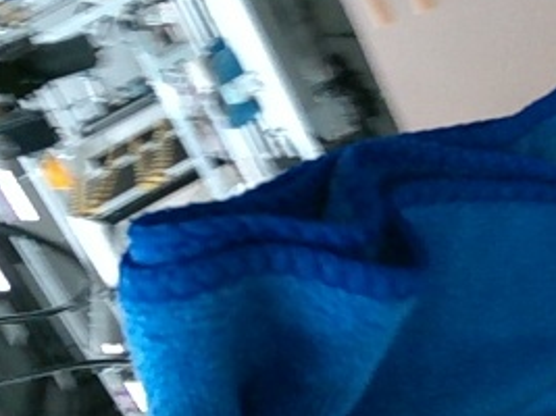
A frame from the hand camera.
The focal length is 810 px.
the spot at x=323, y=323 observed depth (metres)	0.14
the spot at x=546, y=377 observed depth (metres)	0.16
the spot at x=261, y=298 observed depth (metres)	0.14
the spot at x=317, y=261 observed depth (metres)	0.13
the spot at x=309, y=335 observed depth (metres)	0.14
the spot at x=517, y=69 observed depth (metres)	0.88
